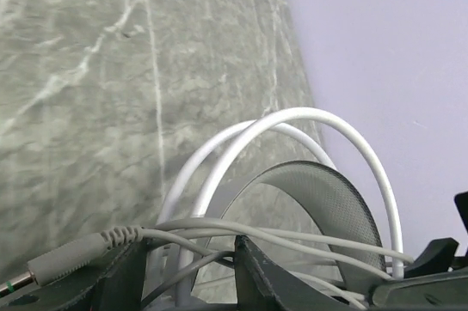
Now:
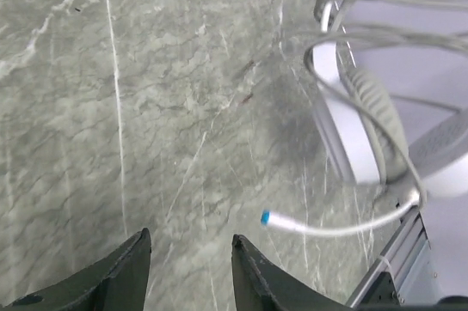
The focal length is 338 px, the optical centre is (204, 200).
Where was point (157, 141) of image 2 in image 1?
[192, 185]
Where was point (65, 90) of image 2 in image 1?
[114, 119]
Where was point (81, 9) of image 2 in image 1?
[129, 36]
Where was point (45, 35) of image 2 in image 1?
[97, 55]
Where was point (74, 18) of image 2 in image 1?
[123, 43]
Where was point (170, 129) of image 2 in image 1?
[203, 173]
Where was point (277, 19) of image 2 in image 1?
[273, 80]
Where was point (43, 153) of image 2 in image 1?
[91, 189]
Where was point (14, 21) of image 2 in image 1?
[68, 33]
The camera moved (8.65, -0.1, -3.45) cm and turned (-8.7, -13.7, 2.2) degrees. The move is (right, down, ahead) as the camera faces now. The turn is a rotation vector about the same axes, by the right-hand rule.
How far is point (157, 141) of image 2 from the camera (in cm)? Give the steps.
In image 1: (192, 185)
Lens distortion: small
Corrected for the turn = (192, 185) rotated by (8.7, 13.7, -2.2) degrees = (273, 131)
Parallax in x = 273 - 157 = 116 px
Pixels from centre = 273 - 204 = 69 px
Depth = (focal length · move right - pixels from centre · move ahead) / parallax = (338 · 8.65 - 69 · (-3.45)) / 116 = (2923.7 - (-238.05)) / 116 = 3161.75 / 116 = 27.3 cm
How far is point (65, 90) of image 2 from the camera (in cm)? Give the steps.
In image 1: (114, 119)
Lens distortion: small
Corrected for the turn = (114, 119) rotated by (8.7, 13.7, -2.2) degrees = (191, 68)
Parallax in x = 191 - 65 = 126 px
Pixels from centre = 191 - 204 = -13 px
Depth = (focal length · move right - pixels from centre · move ahead) / parallax = (338 · 8.65 - (-13) · (-3.45)) / 126 = (2923.7 - 44.85) / 126 = 2878.85 / 126 = 22.8 cm
